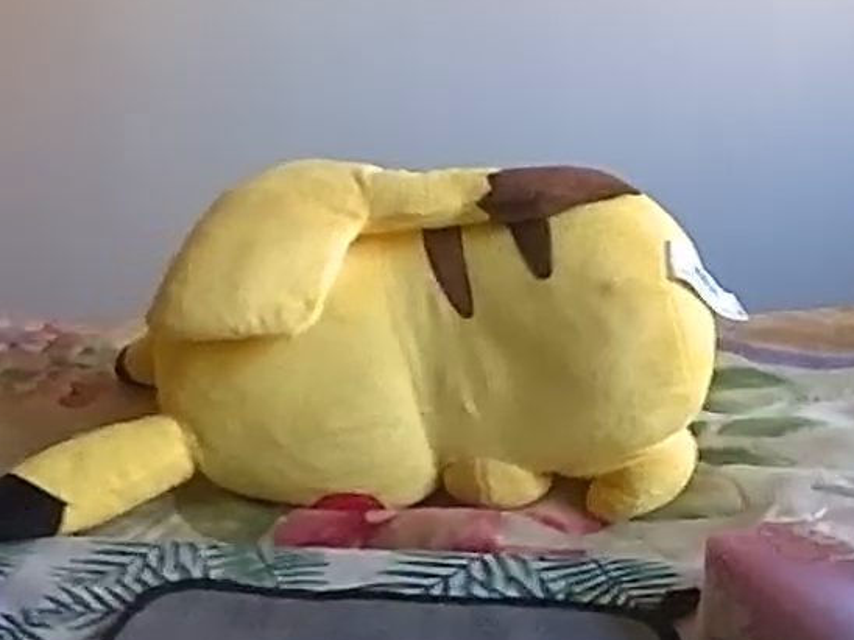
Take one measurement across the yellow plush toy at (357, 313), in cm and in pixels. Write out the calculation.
True span ≈ 22.0 cm
Edges: (353, 164), (363, 492)
Span in pixels = √((363 - 353)² + (492 - 164)²) = 328 px
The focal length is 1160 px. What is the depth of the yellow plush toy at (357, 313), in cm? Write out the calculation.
Depth = focal length × true span / span in pixels = 1160 × 22.0 / 328 = 77.8 cm
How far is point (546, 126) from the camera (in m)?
1.700
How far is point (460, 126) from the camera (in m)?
1.731
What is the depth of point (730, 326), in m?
0.975
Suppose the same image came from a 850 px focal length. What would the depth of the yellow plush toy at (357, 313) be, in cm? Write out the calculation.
Depth = focal length × true span / span in pixels = 850 × 22.0 / 328 = 57.0 cm
